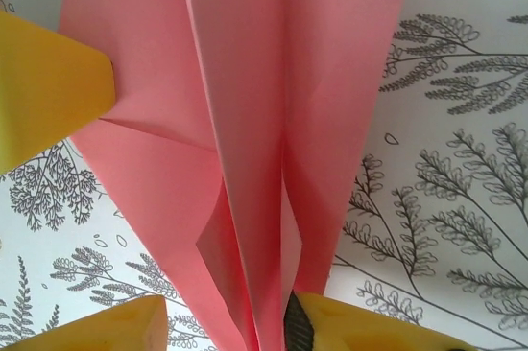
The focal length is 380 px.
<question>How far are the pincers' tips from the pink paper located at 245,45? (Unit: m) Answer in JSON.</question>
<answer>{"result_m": 0.065}</answer>
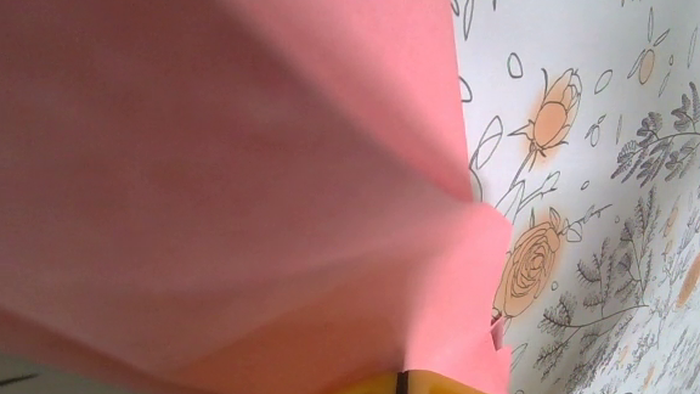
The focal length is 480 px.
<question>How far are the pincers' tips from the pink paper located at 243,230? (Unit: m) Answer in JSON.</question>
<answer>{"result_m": 0.053}</answer>
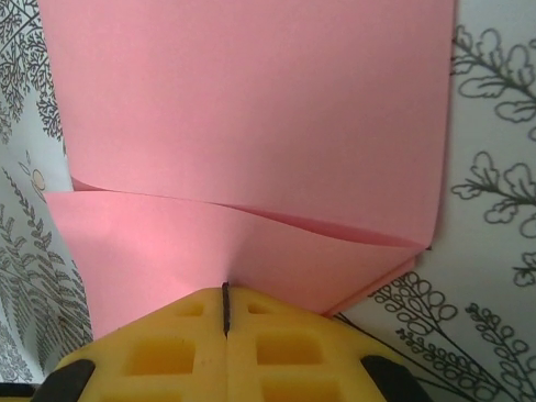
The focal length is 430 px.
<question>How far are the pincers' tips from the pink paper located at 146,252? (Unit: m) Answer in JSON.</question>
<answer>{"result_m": 0.027}</answer>
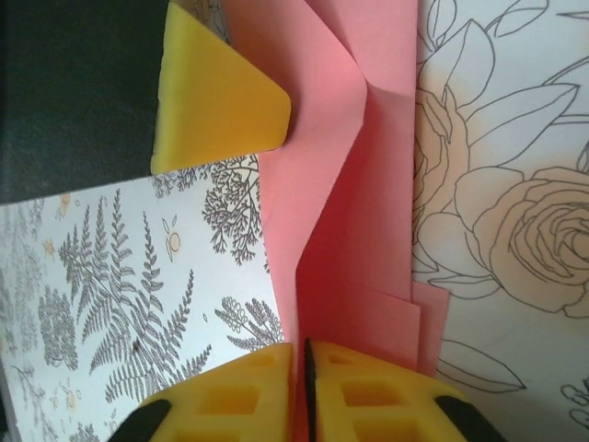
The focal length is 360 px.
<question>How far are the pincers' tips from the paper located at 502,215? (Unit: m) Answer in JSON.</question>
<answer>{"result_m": 0.058}</answer>
